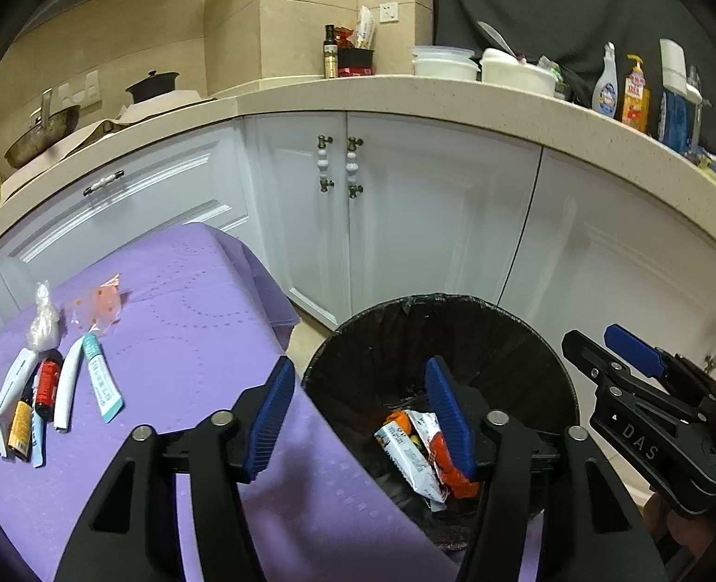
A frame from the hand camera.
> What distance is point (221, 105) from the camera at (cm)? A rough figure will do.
The camera is 58 centimeters from point (221, 105).
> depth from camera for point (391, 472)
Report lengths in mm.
About 288 millimeters from the camera.
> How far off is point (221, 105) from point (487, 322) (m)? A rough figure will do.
Just about 0.78 meters.
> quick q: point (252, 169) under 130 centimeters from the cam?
Yes
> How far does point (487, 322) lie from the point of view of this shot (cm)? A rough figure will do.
32 centimeters from the camera.
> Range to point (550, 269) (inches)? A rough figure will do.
Point (550, 269) sits about 14 inches away.
